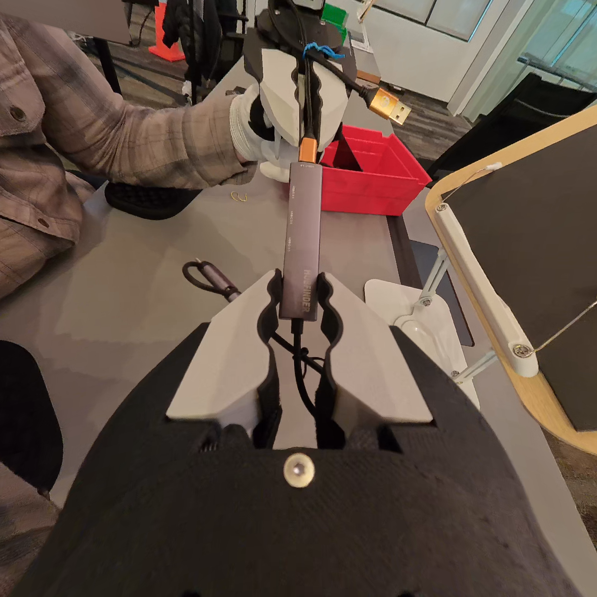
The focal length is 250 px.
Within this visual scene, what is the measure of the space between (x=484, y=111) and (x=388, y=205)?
5.21 metres

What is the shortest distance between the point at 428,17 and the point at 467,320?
17.326ft

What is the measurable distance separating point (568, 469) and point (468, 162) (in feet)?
4.77

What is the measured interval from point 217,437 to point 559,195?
37.9cm

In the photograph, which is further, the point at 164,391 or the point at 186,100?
the point at 186,100

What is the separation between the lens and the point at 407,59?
12.619 ft

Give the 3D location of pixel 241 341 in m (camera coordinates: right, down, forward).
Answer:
(-0.019, 0.015, 0.085)

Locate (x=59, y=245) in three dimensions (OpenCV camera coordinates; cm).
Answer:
(-30.8, -6.8, 32.2)

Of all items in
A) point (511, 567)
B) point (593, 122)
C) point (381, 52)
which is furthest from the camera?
point (381, 52)

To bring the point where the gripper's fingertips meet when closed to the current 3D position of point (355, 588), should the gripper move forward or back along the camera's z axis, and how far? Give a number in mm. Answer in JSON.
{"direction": "back", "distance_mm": 115}

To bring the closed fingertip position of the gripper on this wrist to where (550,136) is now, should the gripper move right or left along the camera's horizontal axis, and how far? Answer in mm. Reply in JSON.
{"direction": "right", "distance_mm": 297}

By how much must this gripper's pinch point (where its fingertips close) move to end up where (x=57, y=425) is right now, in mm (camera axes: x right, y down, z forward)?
(-236, 140, 93)

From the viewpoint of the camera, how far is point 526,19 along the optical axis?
329.5 centimetres

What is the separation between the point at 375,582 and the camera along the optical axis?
0.122 feet

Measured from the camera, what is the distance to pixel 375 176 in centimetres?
49.4

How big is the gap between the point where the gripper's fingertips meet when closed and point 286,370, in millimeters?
214

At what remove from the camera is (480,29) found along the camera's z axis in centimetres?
357.5

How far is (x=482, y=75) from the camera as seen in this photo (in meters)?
3.73

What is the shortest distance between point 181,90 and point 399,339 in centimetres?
327.2

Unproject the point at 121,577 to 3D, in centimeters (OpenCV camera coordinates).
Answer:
(-2.6, 4.2, 3.7)

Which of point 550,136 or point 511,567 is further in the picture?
point 550,136

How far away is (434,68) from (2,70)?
218.36 inches

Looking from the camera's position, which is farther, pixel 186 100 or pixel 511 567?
pixel 186 100

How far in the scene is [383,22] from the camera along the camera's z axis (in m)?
3.55

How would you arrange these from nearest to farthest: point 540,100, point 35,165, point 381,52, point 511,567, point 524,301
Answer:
1. point 511,567
2. point 524,301
3. point 35,165
4. point 540,100
5. point 381,52

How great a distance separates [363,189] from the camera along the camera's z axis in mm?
518

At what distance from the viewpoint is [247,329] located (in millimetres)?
90
